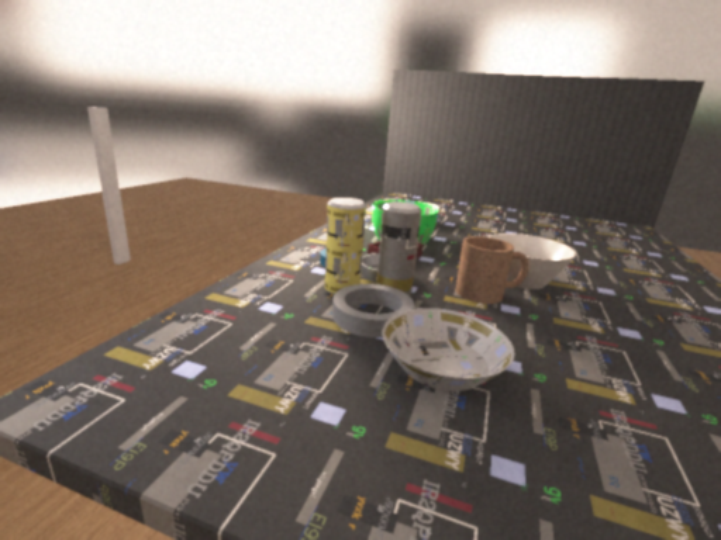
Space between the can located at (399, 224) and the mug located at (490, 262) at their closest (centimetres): 7.3 centimetres
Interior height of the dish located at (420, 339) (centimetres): 2.8 centimetres
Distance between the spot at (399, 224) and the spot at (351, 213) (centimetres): 6.5 centimetres
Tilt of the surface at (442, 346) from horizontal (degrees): 0 deg
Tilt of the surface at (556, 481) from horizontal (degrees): 0 deg
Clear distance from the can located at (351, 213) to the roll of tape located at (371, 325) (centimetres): 1.1 centimetres
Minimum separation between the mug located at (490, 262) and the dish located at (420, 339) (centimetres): 11.5 centimetres
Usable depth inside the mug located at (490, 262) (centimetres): 7.9 centimetres
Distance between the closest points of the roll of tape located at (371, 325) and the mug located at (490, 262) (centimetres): 10.6 centimetres
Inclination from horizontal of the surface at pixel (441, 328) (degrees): 53 deg
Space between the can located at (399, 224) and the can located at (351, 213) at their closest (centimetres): 2.4 centimetres
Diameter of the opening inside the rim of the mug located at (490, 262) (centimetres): 6.4 centimetres
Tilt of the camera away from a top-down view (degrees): 69 deg
